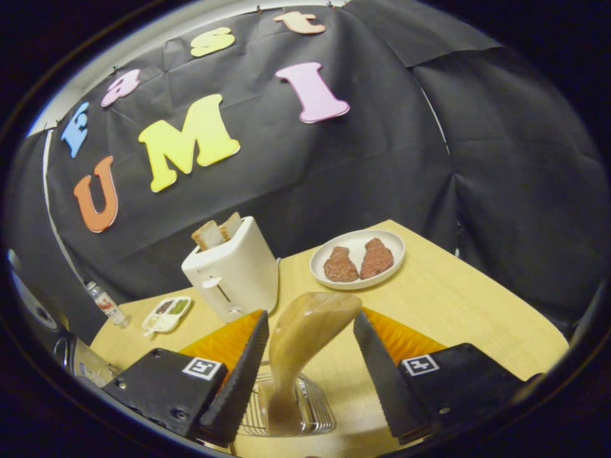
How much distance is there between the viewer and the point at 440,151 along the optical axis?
607 mm

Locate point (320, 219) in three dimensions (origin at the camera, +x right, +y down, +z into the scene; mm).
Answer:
(48, -36, 659)

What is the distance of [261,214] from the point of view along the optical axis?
640 mm

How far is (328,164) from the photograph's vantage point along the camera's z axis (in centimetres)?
61.5

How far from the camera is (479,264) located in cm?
60.6

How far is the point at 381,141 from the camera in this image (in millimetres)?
598

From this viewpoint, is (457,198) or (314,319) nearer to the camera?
(314,319)

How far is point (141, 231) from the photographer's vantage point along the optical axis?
59.7 centimetres

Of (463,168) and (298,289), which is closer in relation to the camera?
(298,289)

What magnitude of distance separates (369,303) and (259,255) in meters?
0.225

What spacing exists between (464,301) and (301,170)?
570 mm

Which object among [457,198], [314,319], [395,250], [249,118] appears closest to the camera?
[314,319]

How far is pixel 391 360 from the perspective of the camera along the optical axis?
0.233ft

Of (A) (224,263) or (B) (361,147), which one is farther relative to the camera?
(B) (361,147)

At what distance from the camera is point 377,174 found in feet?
2.062

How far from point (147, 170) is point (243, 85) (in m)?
0.490

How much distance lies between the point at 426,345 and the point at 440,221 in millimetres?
777

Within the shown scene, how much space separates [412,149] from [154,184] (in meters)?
0.932

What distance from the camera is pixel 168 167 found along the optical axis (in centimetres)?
57.8

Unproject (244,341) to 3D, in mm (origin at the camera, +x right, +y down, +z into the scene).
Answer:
(-35, 72, 96)

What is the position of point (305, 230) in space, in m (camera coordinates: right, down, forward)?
(-0.001, 0.006, 0.666)

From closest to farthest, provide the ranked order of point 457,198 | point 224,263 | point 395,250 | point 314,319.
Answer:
point 314,319, point 224,263, point 395,250, point 457,198

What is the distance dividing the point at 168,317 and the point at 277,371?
0.472 m
